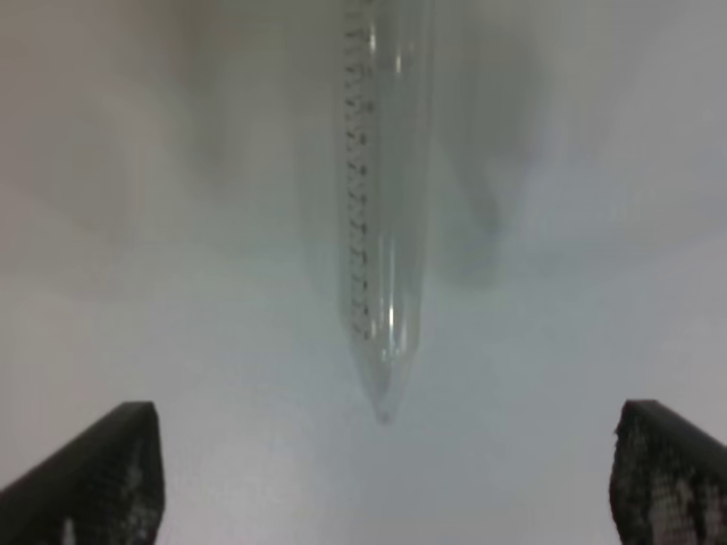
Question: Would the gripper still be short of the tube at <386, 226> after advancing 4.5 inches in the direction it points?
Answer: no

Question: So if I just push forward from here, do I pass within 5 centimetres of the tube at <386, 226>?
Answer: yes

